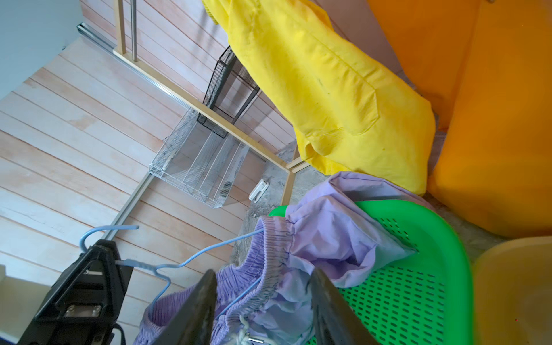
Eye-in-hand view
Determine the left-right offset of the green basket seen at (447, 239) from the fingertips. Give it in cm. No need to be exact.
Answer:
16 cm right
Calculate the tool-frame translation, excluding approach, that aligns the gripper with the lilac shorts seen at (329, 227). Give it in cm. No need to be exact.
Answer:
8 cm right, then 9 cm down
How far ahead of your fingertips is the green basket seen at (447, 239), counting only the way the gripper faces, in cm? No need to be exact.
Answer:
roughly 7 cm
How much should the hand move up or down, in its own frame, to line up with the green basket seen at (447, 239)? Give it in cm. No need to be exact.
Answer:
4 cm down
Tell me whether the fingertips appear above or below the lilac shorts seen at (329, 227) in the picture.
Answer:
below
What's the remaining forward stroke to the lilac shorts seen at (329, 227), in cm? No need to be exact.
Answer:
roughly 13 cm
